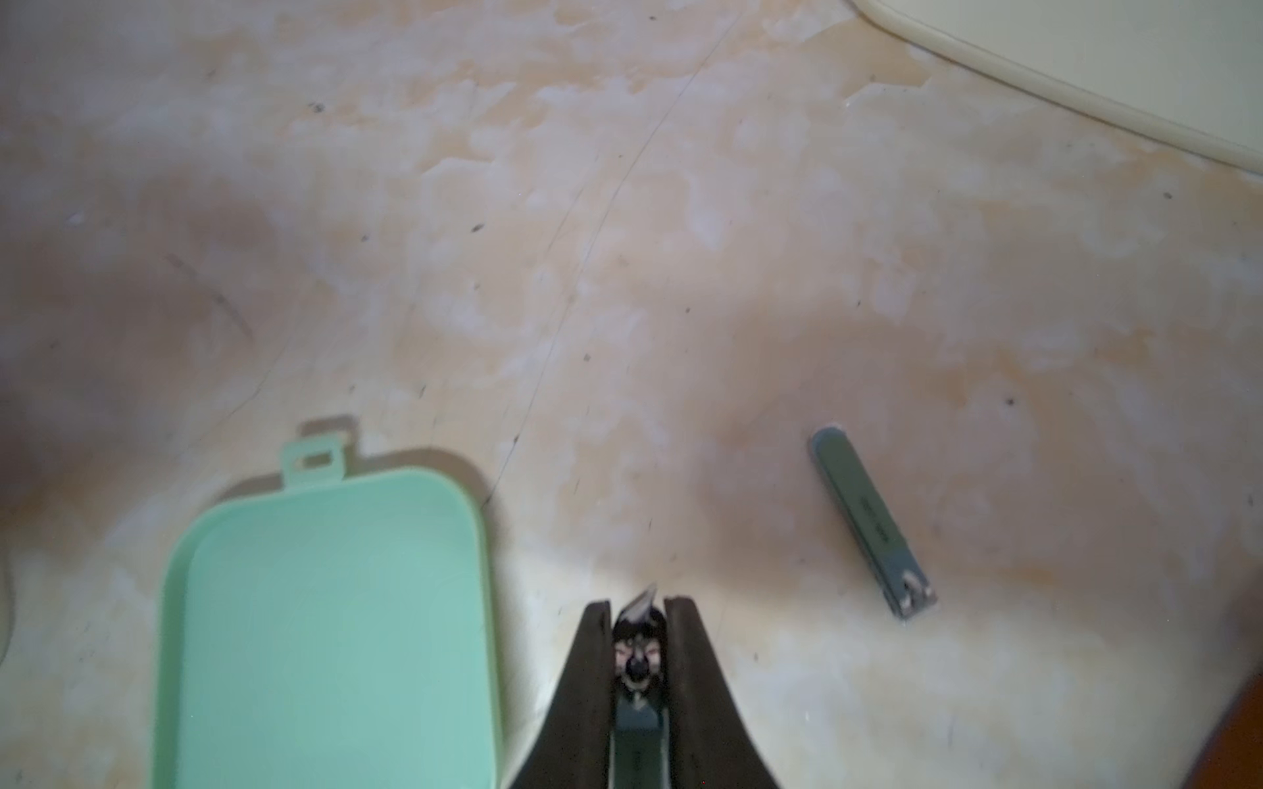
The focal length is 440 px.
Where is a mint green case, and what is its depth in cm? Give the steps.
Pixel: (326, 639)
Edge pixels: (161, 612), (490, 612)
Span in pixels = 490 - 161 = 329 px
Real span ~ 11.3 cm
Distance = focal length * real span / span in pixels = 440 * 11.3 / 329 = 15.1 cm
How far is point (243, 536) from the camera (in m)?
0.152
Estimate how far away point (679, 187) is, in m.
0.158
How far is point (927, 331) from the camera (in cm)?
14.7
